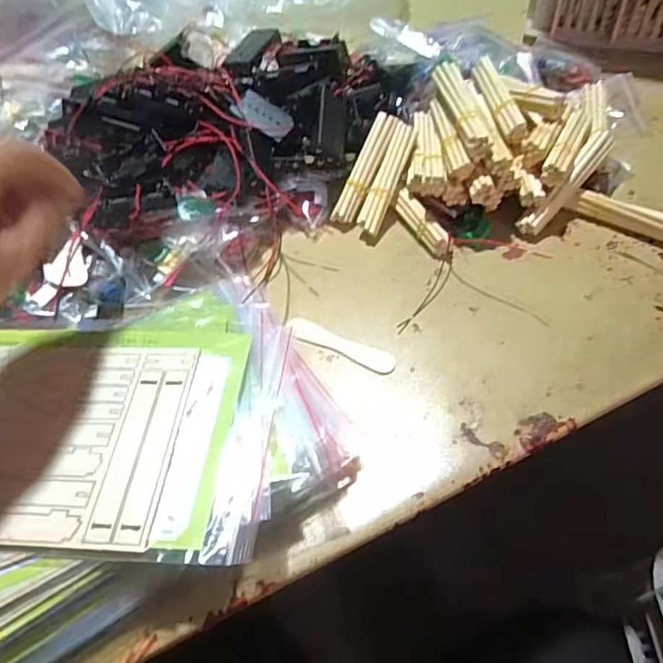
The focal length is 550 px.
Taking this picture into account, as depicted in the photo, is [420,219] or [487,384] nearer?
[487,384]

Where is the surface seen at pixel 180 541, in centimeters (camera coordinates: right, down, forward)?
(-7.8, 10.9, 28.6)

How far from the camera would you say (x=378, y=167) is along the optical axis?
19.07 inches

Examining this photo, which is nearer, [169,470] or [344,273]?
[169,470]

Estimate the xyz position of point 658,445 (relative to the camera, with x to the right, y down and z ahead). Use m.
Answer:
(0.854, 0.296, 1.415)

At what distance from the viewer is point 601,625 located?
1.787 ft

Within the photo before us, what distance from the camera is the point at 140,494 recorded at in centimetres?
30.3

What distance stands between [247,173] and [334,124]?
8.7 cm

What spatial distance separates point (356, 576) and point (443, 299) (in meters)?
0.64

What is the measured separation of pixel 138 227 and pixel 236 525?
0.27 meters

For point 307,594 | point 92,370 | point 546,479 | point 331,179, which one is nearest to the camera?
point 92,370

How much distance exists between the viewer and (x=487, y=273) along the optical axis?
0.45 m

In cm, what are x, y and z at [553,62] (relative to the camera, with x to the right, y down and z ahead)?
(21.6, -26.2, 53.9)

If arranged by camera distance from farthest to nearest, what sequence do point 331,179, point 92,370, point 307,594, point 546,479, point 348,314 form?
point 546,479 → point 307,594 → point 331,179 → point 348,314 → point 92,370

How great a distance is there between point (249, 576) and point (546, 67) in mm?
524

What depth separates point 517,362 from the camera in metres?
0.40

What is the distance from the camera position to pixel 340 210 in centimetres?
48.8

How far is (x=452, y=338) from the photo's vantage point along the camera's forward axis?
41.6 cm

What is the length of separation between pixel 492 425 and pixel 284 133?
0.998 feet

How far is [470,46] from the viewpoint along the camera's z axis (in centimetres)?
57.9

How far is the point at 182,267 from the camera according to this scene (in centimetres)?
45.4

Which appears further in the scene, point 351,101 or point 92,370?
point 351,101

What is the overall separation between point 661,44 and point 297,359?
540 mm
